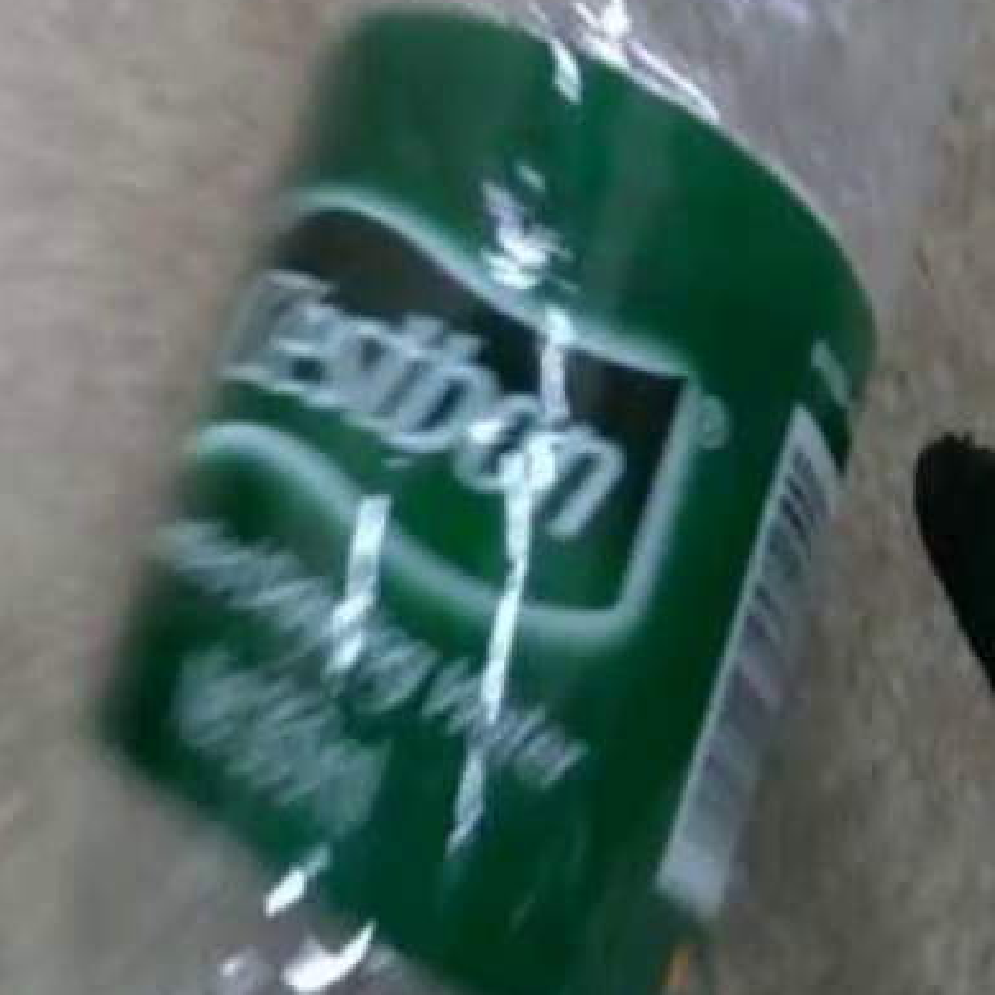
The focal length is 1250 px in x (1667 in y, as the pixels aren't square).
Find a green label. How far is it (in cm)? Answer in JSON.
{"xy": [461, 648], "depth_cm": 10.9}
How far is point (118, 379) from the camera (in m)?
0.18
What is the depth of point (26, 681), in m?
0.18
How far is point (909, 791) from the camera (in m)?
0.16
